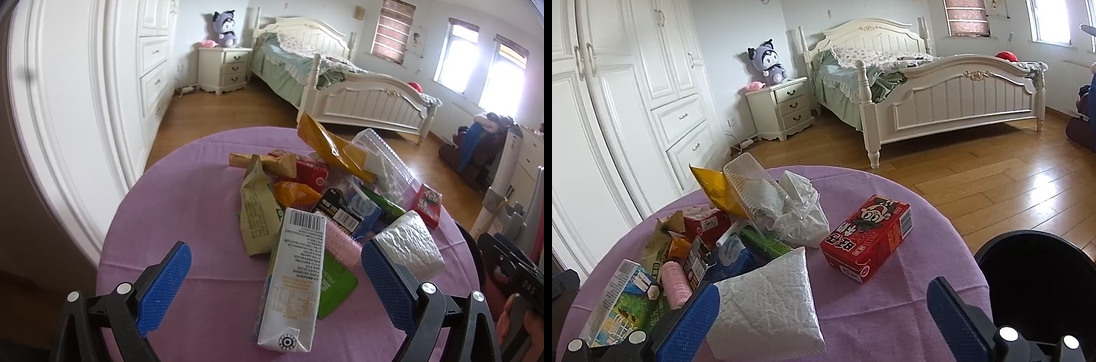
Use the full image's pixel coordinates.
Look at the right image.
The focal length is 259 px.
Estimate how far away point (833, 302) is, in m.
0.205
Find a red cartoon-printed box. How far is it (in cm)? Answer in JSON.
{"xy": [867, 237], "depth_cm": 21.3}
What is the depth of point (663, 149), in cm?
117.1
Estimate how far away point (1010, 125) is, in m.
1.850
